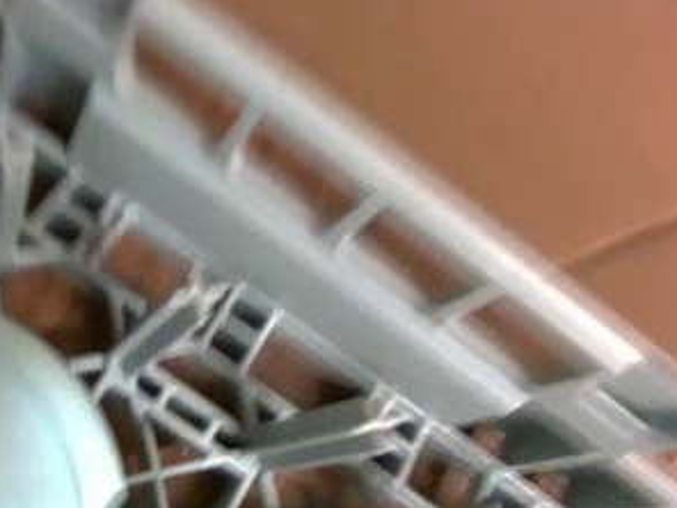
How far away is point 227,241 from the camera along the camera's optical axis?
23.2 cm

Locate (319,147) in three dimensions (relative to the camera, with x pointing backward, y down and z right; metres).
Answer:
(-0.189, -0.027, -0.006)

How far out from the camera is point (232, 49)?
0.178 metres

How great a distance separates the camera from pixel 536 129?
0.271 meters

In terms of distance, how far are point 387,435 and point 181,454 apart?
0.072m

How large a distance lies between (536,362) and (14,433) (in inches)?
5.93

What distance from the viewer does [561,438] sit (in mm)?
251

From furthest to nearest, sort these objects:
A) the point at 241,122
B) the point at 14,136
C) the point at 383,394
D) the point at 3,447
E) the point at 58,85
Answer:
1. the point at 383,394
2. the point at 14,136
3. the point at 58,85
4. the point at 241,122
5. the point at 3,447

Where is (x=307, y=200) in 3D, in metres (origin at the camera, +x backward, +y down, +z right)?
(-0.213, -0.015, -0.009)

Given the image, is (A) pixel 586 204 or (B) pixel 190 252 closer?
(B) pixel 190 252

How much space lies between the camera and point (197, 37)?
0.177 meters

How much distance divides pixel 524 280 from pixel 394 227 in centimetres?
3.5

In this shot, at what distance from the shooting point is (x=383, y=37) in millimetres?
263

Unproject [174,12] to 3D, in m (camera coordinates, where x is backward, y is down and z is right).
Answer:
(-0.175, -0.058, -0.039)

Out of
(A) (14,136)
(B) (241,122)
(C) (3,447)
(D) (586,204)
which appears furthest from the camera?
(D) (586,204)

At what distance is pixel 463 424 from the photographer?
0.873ft

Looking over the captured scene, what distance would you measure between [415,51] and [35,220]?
14.0 centimetres

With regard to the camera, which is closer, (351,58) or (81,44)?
(81,44)

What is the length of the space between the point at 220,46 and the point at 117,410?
0.377 ft

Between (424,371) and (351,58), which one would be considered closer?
(424,371)

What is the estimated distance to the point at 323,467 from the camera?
0.824ft

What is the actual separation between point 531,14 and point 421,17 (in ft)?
0.110

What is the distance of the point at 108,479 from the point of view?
14.4cm
